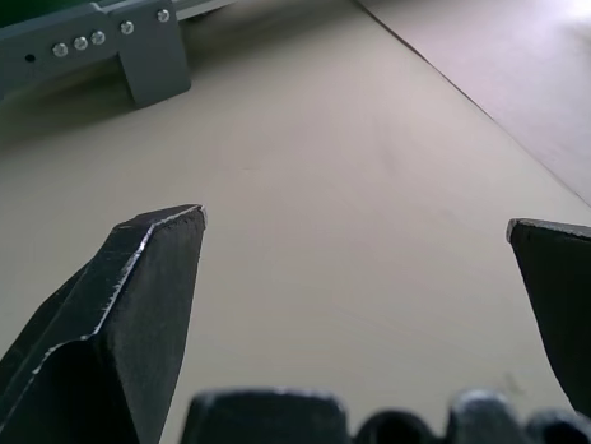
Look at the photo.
The depth of the point at (x=371, y=245) is 25.6 cm.
The depth of the point at (x=243, y=69) is 36.5 cm.
The depth of the point at (x=306, y=132) is 31.8 cm.
The depth of the point at (x=451, y=189) is 28.3 cm.
The depth of the point at (x=159, y=214) is 9.1 cm.
The depth of the point at (x=55, y=66) is 28.4 cm.
The distance from the camera to the point at (x=344, y=18) is 41.3 cm.
